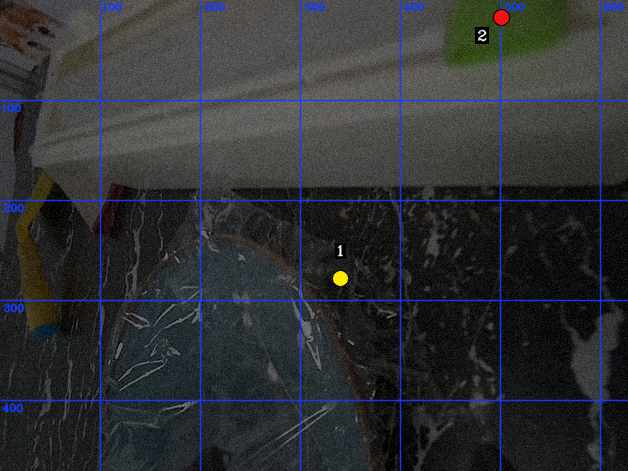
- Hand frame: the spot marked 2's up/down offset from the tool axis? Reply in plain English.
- Should be 0.091 m up.
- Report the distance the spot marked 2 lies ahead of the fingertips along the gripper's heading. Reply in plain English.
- The spot marked 2: 0.019 m.
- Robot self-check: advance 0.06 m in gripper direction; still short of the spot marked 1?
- Yes
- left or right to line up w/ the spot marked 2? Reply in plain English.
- My answer: right.
